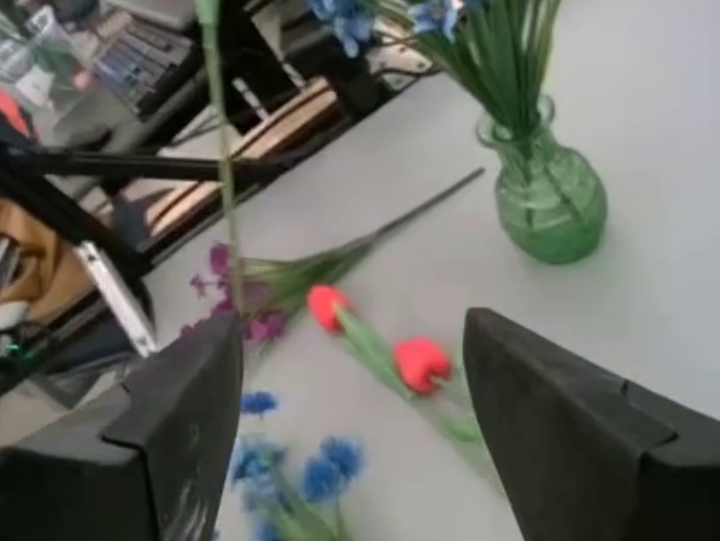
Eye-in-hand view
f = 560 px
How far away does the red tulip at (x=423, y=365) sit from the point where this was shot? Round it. ~41 centimetres
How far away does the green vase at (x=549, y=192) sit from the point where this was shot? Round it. ~38 centimetres
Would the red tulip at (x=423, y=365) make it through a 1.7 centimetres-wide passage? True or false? False
